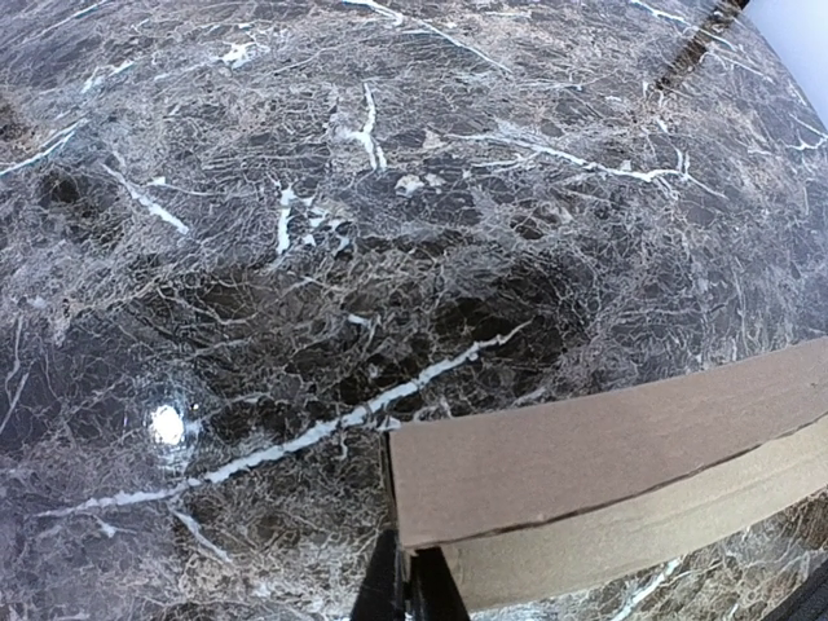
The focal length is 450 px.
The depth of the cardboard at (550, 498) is 0.09m.
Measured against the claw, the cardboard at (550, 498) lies right.
